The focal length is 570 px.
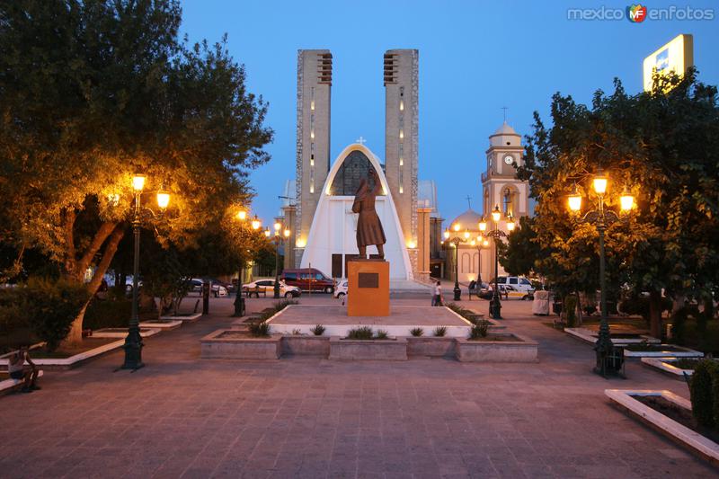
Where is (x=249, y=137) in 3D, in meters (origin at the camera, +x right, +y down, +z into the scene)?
(-3.11, -2.87, 16.05)

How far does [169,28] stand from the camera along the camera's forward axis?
48.8 feet

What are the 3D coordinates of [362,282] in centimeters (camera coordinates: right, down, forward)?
(9, 129, 1692)

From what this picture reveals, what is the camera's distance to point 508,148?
62.3m

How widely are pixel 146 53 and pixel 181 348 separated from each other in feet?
25.1

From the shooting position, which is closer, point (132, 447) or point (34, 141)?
point (132, 447)

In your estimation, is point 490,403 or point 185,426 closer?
point 185,426

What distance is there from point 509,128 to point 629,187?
5179 cm

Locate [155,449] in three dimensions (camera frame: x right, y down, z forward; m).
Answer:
(-2.40, 2.47, 6.66)

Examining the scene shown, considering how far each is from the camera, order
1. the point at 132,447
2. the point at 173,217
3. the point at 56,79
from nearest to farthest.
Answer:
1. the point at 132,447
2. the point at 56,79
3. the point at 173,217

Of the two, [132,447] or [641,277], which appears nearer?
[132,447]

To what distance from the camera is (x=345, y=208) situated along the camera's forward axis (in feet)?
197

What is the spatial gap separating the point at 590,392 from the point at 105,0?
44.9ft

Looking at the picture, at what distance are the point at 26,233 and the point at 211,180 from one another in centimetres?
442

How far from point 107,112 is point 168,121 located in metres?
1.52

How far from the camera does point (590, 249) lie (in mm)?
16172

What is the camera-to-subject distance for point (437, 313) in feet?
60.8

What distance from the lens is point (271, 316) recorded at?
55.7 feet

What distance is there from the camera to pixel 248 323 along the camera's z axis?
15.7 metres

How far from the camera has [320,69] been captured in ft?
207

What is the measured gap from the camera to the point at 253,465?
620cm

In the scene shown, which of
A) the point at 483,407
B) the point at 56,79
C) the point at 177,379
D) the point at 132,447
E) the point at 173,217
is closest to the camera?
the point at 132,447

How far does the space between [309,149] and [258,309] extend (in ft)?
122
